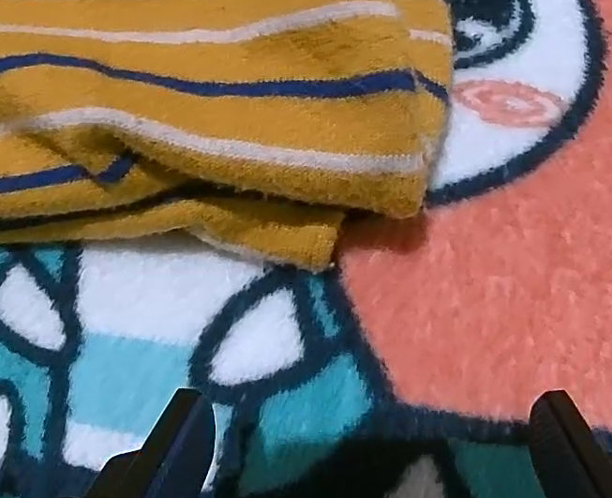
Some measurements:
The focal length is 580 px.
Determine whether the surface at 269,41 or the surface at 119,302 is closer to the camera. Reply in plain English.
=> I'd say the surface at 269,41.
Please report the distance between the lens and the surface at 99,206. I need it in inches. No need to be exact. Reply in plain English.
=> I'd estimate 7 inches.
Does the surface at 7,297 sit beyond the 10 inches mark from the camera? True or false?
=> false
